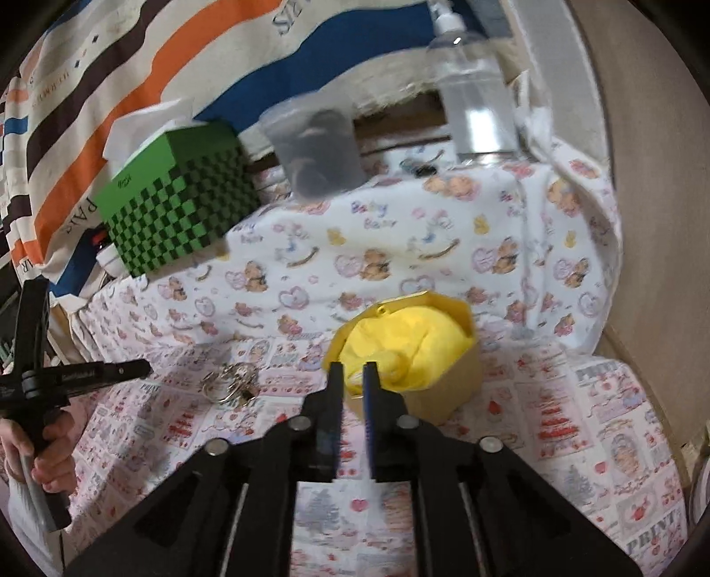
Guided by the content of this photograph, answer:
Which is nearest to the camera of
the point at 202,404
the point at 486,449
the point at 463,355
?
the point at 486,449

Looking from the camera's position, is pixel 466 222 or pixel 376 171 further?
pixel 376 171

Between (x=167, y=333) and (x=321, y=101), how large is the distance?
1.298 ft

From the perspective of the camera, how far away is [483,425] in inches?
6.39

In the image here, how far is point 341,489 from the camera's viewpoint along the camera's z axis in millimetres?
149

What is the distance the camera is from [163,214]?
226 millimetres

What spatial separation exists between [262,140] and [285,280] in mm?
185

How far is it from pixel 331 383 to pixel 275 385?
173 millimetres

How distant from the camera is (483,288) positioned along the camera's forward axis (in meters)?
0.247

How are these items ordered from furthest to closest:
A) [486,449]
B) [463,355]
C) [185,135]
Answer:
[185,135] → [463,355] → [486,449]

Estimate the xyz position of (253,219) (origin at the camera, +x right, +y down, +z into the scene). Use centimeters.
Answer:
(-10.8, -8.6, 27.0)

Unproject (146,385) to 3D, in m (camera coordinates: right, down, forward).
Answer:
(-0.301, 0.125, 0.297)

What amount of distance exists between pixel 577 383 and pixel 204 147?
43.2 cm

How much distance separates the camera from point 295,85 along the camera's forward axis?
24.4 cm

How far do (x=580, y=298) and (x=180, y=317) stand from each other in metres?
0.525

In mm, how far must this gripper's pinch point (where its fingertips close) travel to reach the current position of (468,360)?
81

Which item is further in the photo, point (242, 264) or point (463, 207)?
point (242, 264)

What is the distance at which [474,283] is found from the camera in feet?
0.804

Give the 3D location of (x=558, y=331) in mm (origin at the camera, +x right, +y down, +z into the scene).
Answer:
(252, 39, 262)

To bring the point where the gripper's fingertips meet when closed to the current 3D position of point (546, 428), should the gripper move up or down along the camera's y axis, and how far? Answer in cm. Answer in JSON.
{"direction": "down", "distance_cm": 5.7}

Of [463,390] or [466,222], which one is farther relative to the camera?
[466,222]

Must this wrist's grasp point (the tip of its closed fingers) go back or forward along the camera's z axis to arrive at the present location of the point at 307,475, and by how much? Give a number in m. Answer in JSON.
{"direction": "back", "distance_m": 0.062}

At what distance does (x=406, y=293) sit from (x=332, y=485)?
0.191 m

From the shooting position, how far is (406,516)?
0.121 meters

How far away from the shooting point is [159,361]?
1.157ft

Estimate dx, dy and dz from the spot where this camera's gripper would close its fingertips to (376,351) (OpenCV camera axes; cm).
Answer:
(1.8, 0.7, 9.4)

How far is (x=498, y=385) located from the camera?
189 millimetres
